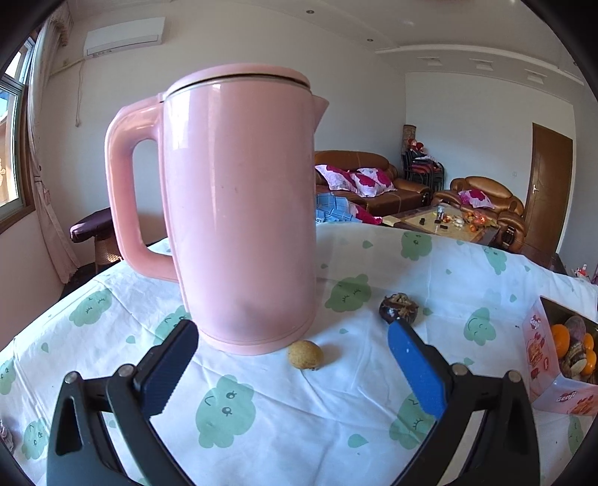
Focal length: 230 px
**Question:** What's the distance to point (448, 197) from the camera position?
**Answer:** 104.8 inches

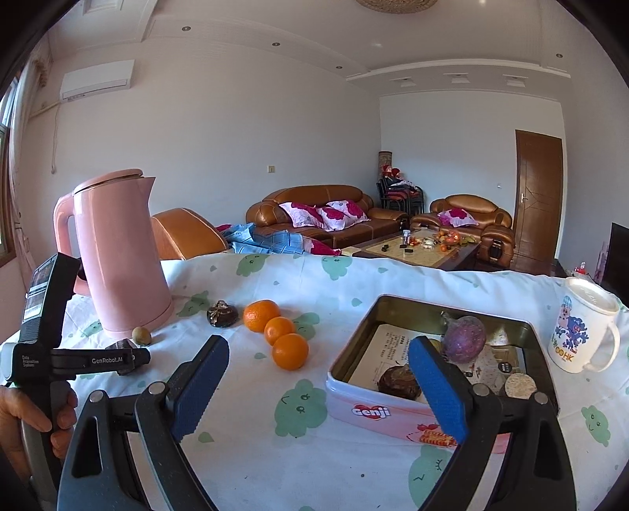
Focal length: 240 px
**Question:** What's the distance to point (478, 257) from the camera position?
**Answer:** 101.9 inches

